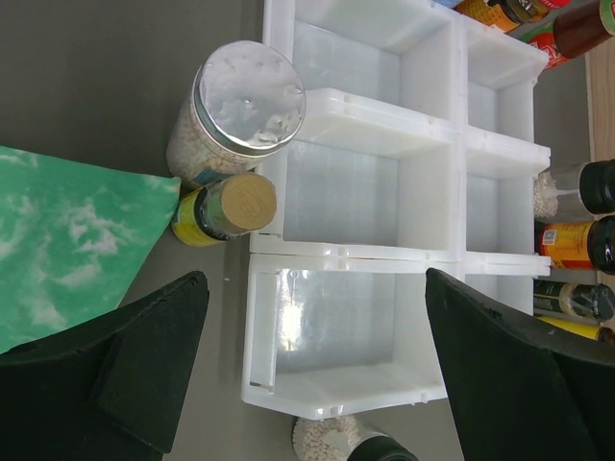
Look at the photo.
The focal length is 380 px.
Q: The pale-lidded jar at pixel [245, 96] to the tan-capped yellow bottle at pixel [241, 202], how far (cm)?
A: Estimated: 5 centimetres.
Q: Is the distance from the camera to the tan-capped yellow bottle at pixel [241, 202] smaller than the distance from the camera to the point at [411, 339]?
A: Yes.
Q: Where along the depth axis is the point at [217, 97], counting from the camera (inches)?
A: The depth is 7 inches.
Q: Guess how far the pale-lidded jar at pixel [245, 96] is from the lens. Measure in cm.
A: Roughly 19 centimetres.
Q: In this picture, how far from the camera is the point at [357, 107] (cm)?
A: Looks like 30 centimetres.
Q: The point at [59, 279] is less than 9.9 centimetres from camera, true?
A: No.
